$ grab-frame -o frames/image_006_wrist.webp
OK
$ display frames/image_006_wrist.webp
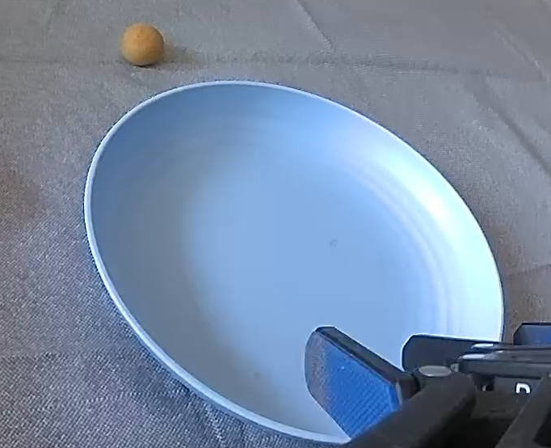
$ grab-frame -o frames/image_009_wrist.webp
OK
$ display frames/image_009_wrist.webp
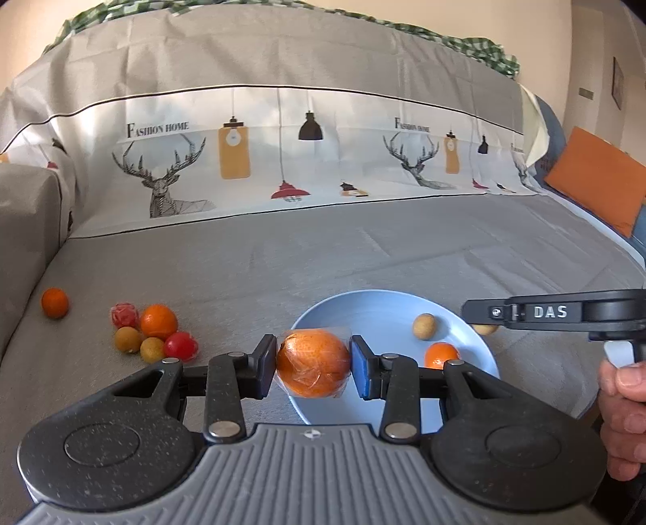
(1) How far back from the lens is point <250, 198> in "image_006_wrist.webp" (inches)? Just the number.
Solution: 11.5
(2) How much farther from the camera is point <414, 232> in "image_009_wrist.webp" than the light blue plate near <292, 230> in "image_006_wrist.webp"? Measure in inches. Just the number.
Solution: 8.6
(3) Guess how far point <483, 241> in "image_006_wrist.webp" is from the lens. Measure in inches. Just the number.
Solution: 11.7
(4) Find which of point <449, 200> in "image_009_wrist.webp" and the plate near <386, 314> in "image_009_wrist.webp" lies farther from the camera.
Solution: point <449, 200> in "image_009_wrist.webp"
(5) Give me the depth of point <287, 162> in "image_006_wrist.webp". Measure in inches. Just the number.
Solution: 12.6
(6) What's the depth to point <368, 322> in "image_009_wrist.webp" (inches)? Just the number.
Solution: 12.2
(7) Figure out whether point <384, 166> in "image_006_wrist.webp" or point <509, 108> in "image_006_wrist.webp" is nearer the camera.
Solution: point <384, 166> in "image_006_wrist.webp"
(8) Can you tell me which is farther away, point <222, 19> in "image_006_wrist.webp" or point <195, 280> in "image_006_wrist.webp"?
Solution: point <222, 19> in "image_006_wrist.webp"
